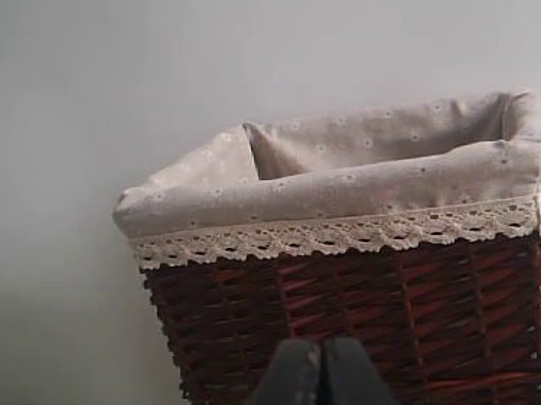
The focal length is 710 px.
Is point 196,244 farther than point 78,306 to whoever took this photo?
No

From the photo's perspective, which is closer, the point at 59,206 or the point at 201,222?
the point at 201,222

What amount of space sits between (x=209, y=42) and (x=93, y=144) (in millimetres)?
190

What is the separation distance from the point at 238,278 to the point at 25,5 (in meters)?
0.429

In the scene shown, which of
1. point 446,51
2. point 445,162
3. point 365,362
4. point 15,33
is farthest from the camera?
point 15,33

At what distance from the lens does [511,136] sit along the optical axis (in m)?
0.467

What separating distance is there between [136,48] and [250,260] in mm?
330

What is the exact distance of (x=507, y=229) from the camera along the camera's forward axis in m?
0.434

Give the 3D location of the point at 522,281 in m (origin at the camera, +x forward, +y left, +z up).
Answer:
(0.446, -0.161, -0.051)

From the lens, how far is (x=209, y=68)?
70.7 cm

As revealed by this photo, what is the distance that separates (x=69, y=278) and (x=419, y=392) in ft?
1.733

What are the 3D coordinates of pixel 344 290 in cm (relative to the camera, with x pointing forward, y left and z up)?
(48.1, -5.0, -6.0)

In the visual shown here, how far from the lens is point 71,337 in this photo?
925mm

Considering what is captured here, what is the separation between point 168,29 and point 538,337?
0.454m

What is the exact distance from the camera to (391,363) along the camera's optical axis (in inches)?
19.20

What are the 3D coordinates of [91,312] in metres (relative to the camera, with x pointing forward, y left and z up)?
(0.894, 0.219, -0.135)

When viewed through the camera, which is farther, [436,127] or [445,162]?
[436,127]

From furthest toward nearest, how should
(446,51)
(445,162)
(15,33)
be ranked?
(15,33) → (446,51) → (445,162)

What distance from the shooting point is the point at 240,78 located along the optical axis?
0.699 meters

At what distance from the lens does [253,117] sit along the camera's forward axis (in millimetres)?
710

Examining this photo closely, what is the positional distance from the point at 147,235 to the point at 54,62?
34.5cm

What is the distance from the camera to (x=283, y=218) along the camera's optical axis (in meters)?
0.470

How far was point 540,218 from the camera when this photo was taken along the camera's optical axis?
0.429 m
